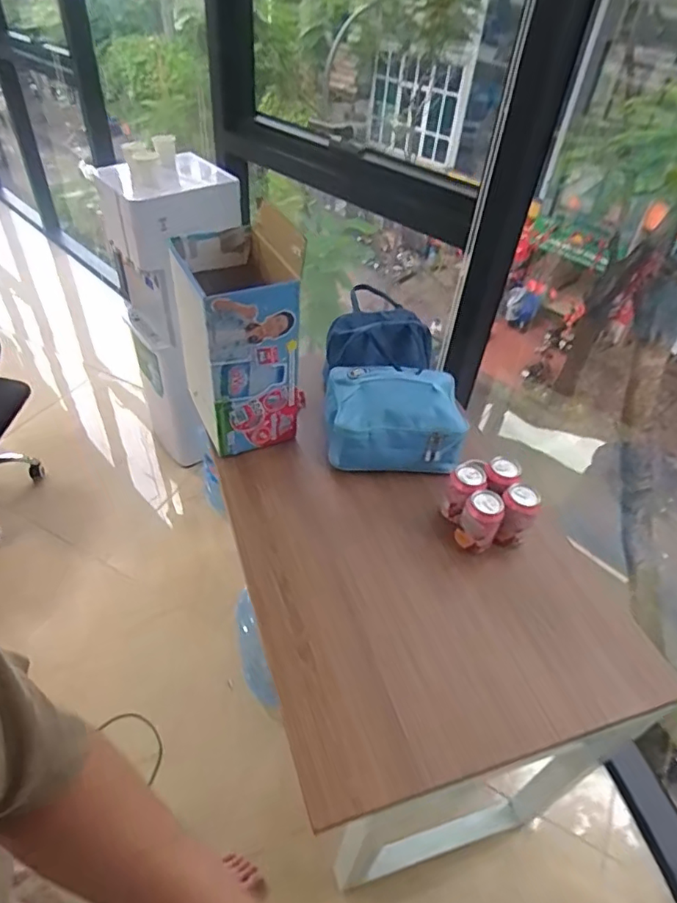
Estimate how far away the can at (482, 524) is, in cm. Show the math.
Endpoints: (491, 490), (468, 551)
Physical size ~ 11.4 cm
Apparent size = sqrt((491 - 468)**2 + (551 - 490)**2) = 65 px
Focal length ~ 540 px
Depth = focal length * physical size / apparent size = 540 * 11.4 / 65 = 94.7 cm
